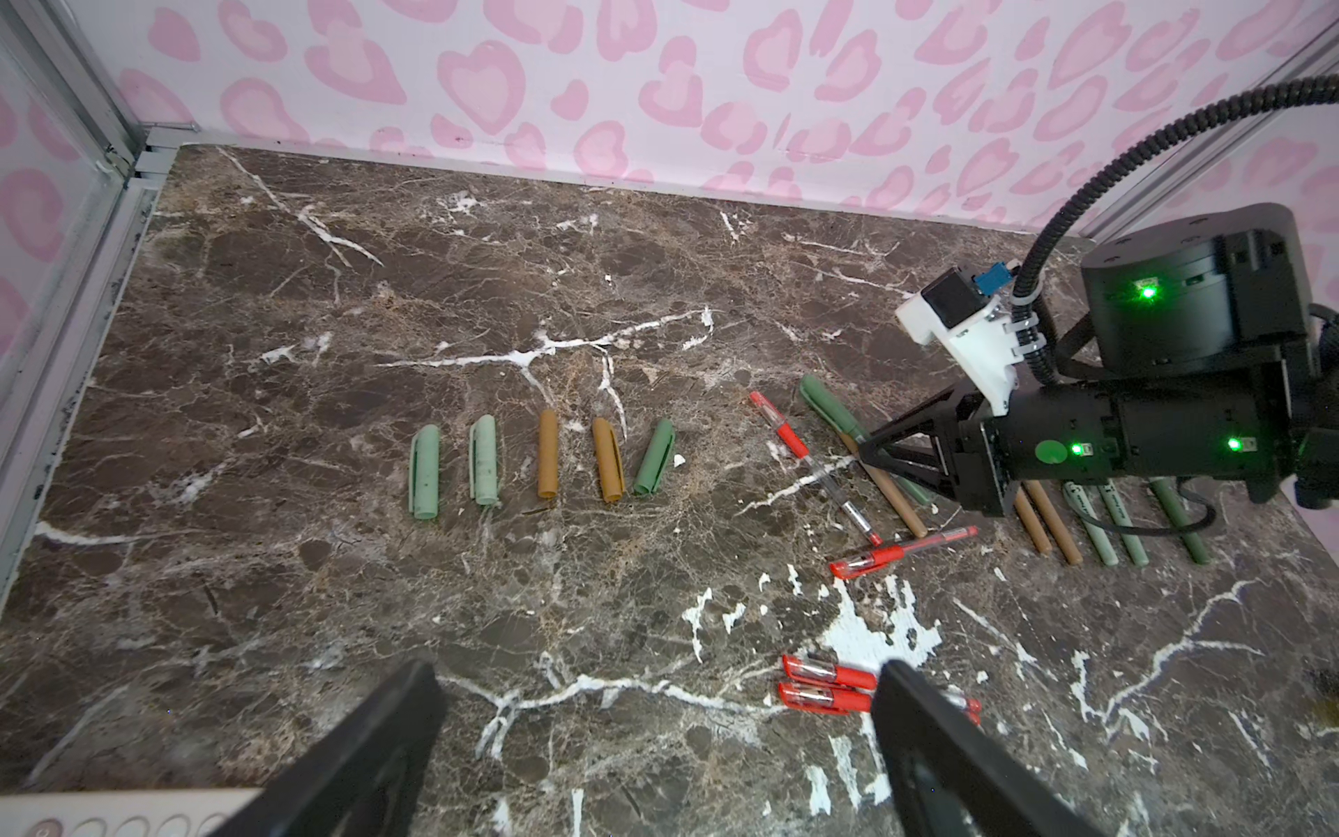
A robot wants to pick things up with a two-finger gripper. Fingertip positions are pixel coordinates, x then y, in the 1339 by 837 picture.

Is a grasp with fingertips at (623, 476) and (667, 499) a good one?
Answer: No

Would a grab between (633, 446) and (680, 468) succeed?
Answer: Yes

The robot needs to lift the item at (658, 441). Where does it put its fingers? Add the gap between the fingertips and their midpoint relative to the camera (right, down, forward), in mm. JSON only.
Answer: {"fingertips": [[633, 448], [679, 472]], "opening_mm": 39, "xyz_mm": [1, 30, 354]}

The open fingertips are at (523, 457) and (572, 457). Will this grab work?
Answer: Yes

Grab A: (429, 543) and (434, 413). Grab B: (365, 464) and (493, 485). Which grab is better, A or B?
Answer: A

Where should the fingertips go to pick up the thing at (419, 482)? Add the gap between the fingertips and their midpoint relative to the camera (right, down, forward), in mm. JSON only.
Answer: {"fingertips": [[418, 537], [432, 418]], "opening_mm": 77, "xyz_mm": [-149, 35, 306]}

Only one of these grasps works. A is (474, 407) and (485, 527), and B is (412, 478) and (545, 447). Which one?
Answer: A

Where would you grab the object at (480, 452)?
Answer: [[481, 529], [483, 404]]

